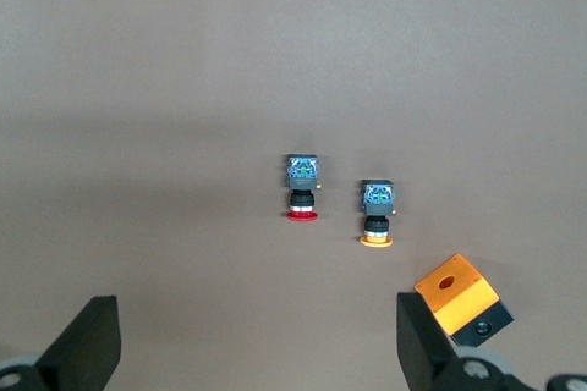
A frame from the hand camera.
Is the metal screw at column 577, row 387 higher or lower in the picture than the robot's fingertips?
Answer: Lower.
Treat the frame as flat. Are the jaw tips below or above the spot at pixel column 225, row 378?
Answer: Above.
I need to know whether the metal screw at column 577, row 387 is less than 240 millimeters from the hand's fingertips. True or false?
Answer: True.
